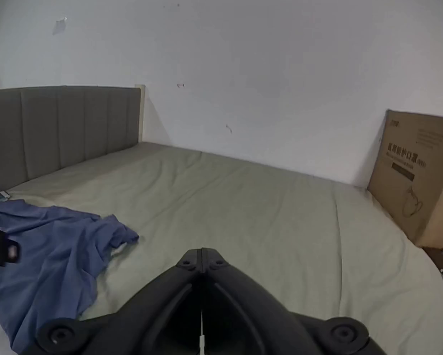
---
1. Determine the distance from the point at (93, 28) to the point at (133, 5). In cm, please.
Roughly 40.2 cm.
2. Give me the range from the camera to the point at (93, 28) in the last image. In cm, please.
Maybe 108.2 cm.
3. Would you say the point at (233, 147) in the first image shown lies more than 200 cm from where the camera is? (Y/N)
N.
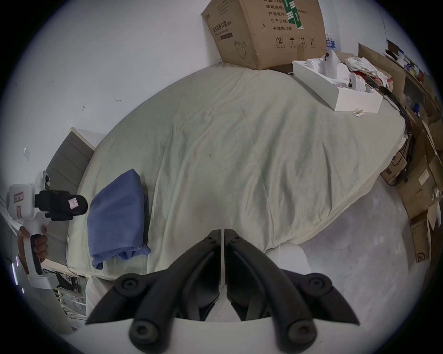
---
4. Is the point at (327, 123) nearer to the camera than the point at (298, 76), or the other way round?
The point at (327, 123) sits closer.
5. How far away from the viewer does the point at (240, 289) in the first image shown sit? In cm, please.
That's 7.3 cm.
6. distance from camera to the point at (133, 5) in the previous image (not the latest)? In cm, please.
Approximately 98.3 cm.
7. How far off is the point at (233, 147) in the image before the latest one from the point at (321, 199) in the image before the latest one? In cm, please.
My estimate is 59.2 cm.
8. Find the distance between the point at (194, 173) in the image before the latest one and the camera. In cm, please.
Looks like 87.6 cm.
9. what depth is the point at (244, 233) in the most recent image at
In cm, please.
Around 16.4 cm.
